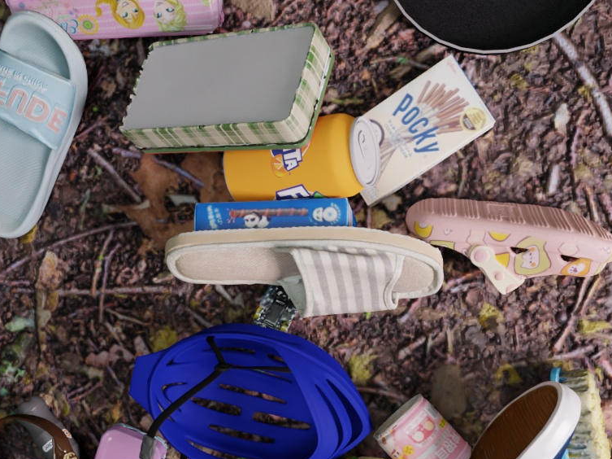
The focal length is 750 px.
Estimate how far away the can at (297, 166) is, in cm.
73.3
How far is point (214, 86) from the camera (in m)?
0.702
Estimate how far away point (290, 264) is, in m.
0.697
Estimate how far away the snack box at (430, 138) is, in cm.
75.4
